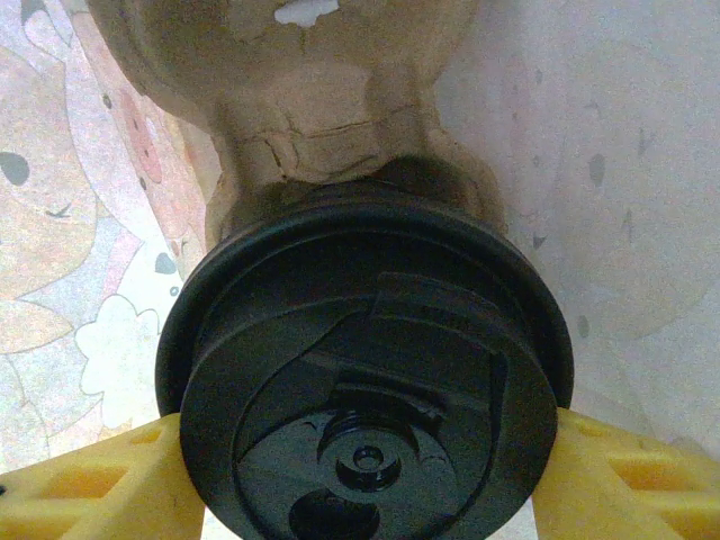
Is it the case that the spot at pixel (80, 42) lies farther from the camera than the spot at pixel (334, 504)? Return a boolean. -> true
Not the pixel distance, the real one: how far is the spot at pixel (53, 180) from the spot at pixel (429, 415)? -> 0.100 m
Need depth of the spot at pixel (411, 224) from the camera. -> 0.079 m
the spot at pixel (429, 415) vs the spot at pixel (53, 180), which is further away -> the spot at pixel (53, 180)
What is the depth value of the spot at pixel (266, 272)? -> 0.079 m
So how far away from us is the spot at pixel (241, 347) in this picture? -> 0.070 m
